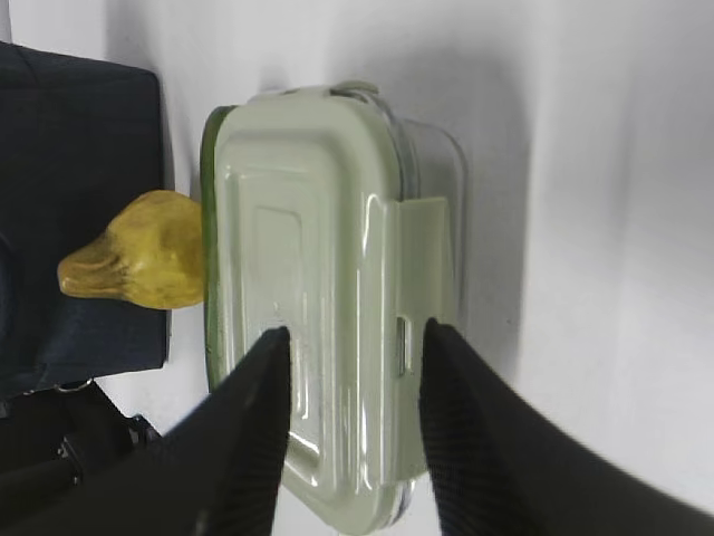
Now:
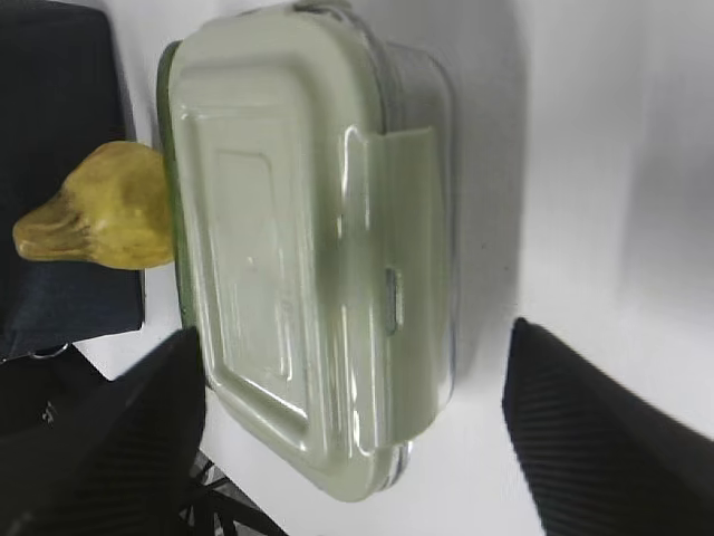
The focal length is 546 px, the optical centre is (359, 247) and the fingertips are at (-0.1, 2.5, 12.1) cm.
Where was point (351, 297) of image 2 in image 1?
[365, 342]
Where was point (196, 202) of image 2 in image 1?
[232, 250]
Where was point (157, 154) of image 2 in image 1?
[196, 204]
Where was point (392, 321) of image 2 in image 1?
[401, 365]
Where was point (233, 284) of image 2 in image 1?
[259, 326]
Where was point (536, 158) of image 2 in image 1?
[536, 223]
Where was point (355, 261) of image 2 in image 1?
[370, 310]
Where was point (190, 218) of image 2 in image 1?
[224, 264]
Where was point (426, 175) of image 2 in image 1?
[437, 237]
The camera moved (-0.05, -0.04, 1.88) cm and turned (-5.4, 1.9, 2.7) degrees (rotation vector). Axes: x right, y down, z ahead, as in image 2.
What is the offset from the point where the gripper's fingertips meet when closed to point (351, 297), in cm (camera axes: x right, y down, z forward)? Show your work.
Same point in image 1: (365, 342)
Lens distortion: small
Corrected for the turn = (365, 342) rotated by (5.4, -1.9, -2.7) degrees = (350, 290)
Shift in y = 290 − 297 = -7 px, too small to triangulate
Estimated depth ≈ 13.8 cm
Right of the camera = (x − centre x) × depth / focal length = (351 − 359) × 13.8 / 546 = -0.2 cm
Down from the camera = (y − centre y) × depth / focal length = (297 − 247) × 13.8 / 546 = 1.3 cm
From the fingertips = (right, down, depth) − fingertips = (-0.2, 1.3, 13.8) − (-0.1, 2.5, 12.1) = (-0.1, -1.2, 1.7) cm
Between the fingers? no
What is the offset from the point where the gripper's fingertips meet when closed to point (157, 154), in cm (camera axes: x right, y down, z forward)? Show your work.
Same point in image 1: (196, 204)
Lens distortion: small, but the shift is too small to rely on once the turn is undone
Estimated depth ≈ 30.4 cm
Right of the camera ≈ -11.1 cm
Down from the camera ≈ -5.1 cm
From the fingertips = (right, down, depth) − fingertips = (-11.1, -5.1, 30.4) − (-0.1, 2.5, 12.1) = (-11.0, -7.6, 18.3) cm
Between the fingers? no
